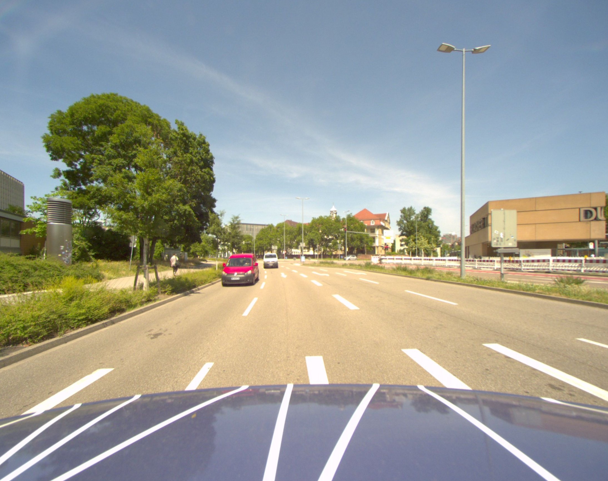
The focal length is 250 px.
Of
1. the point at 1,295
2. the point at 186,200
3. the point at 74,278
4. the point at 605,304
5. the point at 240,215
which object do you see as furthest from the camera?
the point at 240,215

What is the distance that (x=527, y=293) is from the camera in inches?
362

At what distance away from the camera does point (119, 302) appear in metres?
6.50

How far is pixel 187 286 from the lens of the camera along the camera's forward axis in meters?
11.2

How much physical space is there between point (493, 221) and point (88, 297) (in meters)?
14.7

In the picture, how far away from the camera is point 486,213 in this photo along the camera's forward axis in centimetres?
3232

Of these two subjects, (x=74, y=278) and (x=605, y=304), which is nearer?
(x=605, y=304)

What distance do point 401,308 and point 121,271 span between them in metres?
19.9

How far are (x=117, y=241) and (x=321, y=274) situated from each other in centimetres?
2945

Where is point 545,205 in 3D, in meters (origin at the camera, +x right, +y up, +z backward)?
(25.60, 3.56, -28.92)

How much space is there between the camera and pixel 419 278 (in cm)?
1525

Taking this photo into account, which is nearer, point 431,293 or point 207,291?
point 431,293

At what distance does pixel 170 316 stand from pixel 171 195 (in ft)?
14.7

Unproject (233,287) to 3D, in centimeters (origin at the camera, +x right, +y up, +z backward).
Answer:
(-407, -265, -1404)

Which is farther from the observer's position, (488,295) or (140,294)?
(488,295)

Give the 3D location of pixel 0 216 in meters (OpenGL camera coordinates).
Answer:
(-23.32, 1.83, -18.31)

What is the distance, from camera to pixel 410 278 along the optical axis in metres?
16.1

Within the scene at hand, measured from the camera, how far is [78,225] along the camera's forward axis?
15595 mm

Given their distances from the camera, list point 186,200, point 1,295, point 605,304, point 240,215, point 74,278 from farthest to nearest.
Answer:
point 240,215
point 186,200
point 74,278
point 1,295
point 605,304

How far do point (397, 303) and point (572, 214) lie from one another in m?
31.7

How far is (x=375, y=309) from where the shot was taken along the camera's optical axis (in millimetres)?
7553

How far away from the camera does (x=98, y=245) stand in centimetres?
3233

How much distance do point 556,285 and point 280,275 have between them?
1594 cm
